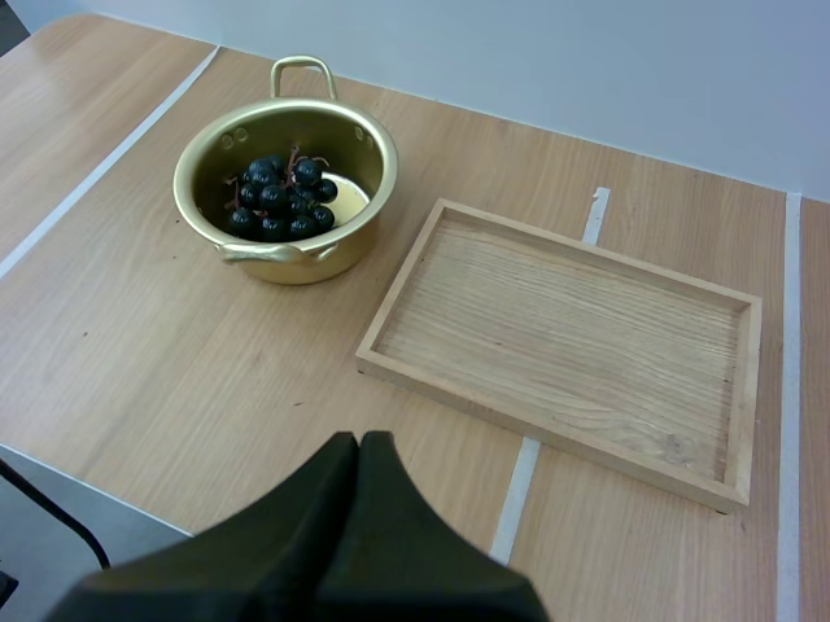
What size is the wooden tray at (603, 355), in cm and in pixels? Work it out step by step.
Actual size ≈ 26.2 cm
Edge pixels: (398, 273), (754, 410)
Apparent size = √((754 - 398)² + (410 - 273)²) = 381 px
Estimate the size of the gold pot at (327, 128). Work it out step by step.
Actual size ≈ 16.2 cm
Edge pixels: (228, 113), (361, 257)
Apparent size = √((361 - 228)² + (257 - 113)²) = 196 px
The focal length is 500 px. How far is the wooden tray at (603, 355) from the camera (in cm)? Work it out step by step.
Distance from the camera = focal length × actual size / apparent size = 500 × 26.2 / 381 = 34.4 cm
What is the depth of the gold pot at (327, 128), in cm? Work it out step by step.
Distance from the camera = focal length × actual size / apparent size = 500 × 16.2 / 196 = 41.3 cm
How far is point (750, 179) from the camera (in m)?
0.47
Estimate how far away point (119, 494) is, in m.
0.33
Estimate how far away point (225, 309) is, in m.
0.40
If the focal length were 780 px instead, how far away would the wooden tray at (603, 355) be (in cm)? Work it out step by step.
Distance from the camera = focal length × actual size / apparent size = 780 × 26.2 / 381 = 53.6 cm
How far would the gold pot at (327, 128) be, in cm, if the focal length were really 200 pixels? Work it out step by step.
Distance from the camera = focal length × actual size / apparent size = 200 × 16.2 / 196 = 16.5 cm
